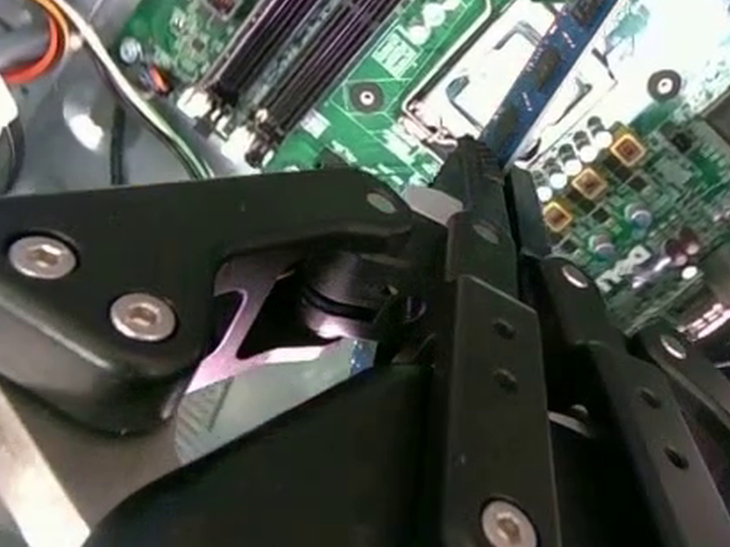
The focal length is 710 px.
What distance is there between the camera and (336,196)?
11.2 cm

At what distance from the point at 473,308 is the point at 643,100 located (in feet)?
0.592

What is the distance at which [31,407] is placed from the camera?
7.5 cm

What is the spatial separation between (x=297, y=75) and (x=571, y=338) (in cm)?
16.9

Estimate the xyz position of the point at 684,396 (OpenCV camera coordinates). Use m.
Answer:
(0.051, 0.020, 0.109)

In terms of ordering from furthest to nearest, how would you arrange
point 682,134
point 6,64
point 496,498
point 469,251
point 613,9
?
point 682,134 > point 6,64 > point 613,9 > point 469,251 > point 496,498

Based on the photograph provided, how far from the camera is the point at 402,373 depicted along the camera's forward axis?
0.090 m

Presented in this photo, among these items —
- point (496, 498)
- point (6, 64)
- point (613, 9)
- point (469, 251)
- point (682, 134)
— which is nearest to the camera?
point (496, 498)

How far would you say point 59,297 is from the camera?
74 millimetres

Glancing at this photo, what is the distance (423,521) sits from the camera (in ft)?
0.221

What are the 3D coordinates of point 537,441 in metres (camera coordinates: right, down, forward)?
(0.019, 0.018, 0.077)

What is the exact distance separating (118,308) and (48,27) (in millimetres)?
193

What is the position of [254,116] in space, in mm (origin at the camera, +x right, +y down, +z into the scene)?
(-39, -57, 254)

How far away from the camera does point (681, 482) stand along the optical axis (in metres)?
0.080

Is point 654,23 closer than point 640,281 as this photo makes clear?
Yes

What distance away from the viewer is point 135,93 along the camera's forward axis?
0.845 ft

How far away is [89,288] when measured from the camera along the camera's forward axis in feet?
0.250

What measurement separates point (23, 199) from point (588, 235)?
8.93 inches

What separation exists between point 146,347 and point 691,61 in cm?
22.3

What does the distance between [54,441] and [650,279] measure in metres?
0.252

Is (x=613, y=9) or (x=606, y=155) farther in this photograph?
(x=606, y=155)

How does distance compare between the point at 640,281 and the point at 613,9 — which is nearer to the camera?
the point at 613,9

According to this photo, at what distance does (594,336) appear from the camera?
111mm
